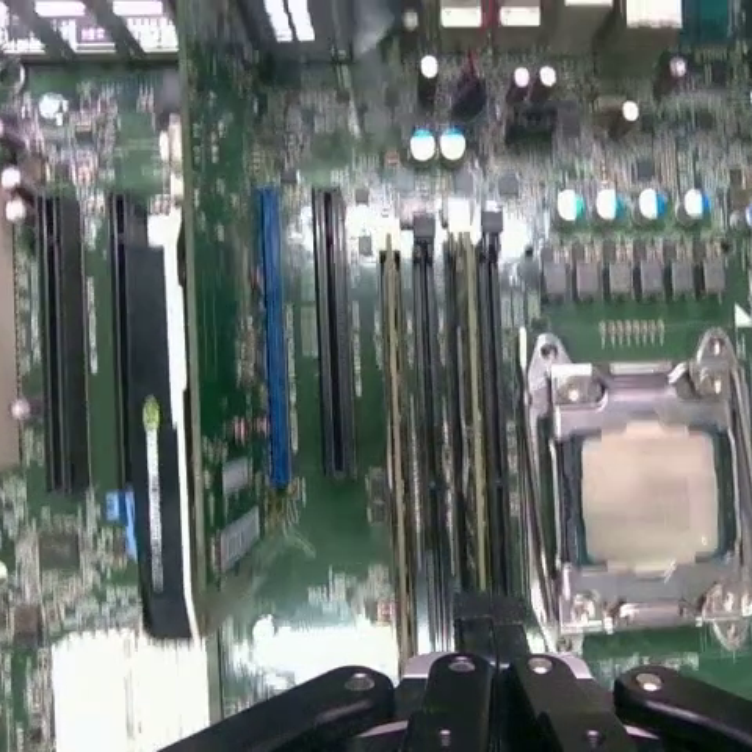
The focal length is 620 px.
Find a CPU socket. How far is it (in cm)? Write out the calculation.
Location: (646, 494)
Opposite edges: (641, 363), (649, 627)
Span in pixels = sqrt((649 - 641)^2 + (627 - 363)^2) = 264 px
Real span ≈ 8.4 cm
Depth = focal length * real span / span in pixels = 620 * 8.4 / 264 = 19.7 cm
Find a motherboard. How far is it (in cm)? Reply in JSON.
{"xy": [232, 517], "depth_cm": 14.1}
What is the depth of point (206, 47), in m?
0.14
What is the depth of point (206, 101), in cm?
13.5
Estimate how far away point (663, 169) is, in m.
0.20
